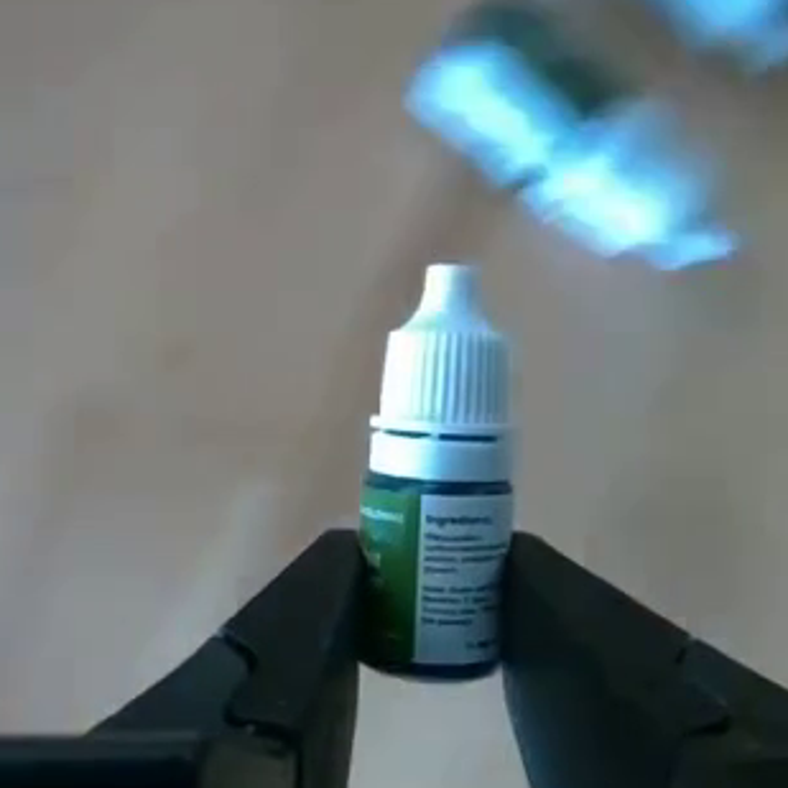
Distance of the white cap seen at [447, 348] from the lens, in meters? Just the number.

0.093

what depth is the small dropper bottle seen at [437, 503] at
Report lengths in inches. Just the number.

3.6

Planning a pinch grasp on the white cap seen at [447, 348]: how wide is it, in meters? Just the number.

0.013

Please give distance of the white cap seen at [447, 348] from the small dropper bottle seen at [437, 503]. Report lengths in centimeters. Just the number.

1.7

